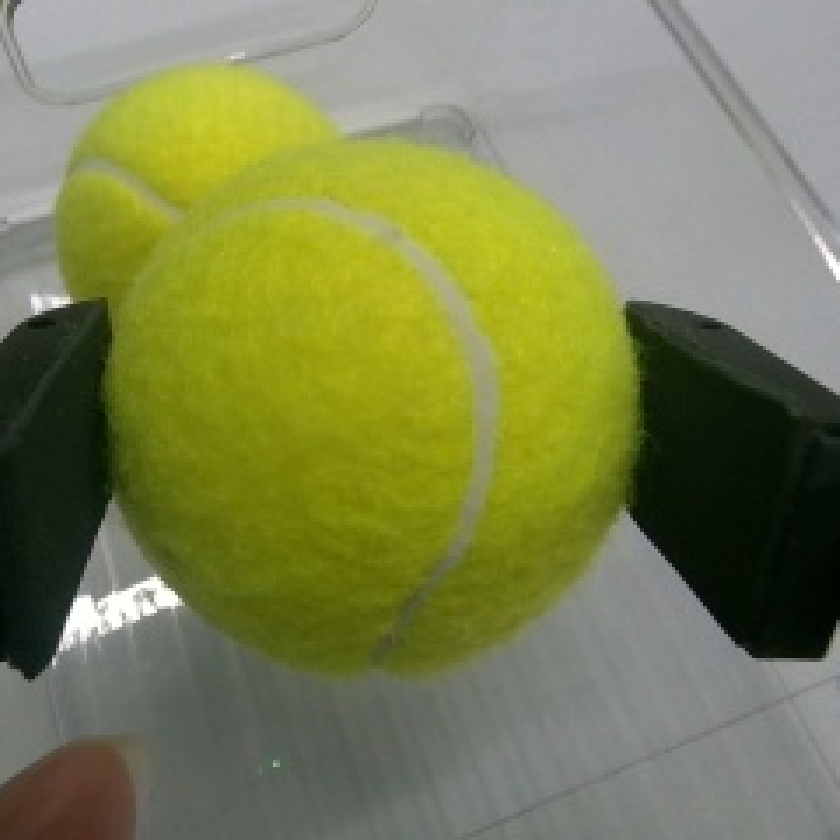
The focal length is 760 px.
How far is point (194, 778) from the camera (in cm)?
15.4
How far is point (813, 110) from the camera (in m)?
0.229
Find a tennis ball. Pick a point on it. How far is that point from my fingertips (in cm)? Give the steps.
Where the fingertips would meet: pixel (348, 387), depth ≈ 10.8 cm
Tennis ball: pixel (372, 383), depth ≈ 8.0 cm
Forward = object depth - fingertip depth = 8.0 - 10.8 = -2.8 cm
Right of the fingertips ≈ 0.1 cm
Down from the fingertips ≈ 0.1 cm
Distance = √(forward² + right² + down²) = √((-2.8)² + 0.1² + 0.1²) = 2.8 cm
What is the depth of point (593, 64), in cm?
23.3
